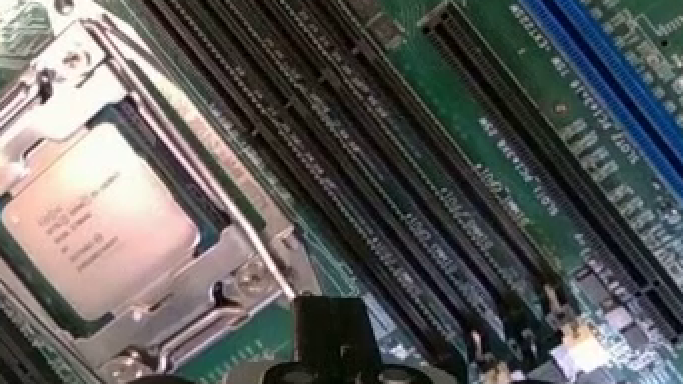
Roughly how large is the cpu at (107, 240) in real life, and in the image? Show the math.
Actual size ≈ 4.1 cm
Edge pixels: (40, 161), (146, 286)
Apparent size = √((146 − 40)² + (286 − 161)²) = 164 px
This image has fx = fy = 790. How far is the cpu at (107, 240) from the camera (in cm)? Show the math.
Distance from the camera = focal length × actual size / apparent size = 790 × 4.1 / 164 = 19.7 cm
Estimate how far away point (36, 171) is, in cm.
19.7
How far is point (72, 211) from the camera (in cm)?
19.7
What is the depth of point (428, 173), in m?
0.18
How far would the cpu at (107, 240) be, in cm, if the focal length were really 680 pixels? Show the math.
Distance from the camera = focal length × actual size / apparent size = 680 × 4.1 / 164 = 17.0 cm
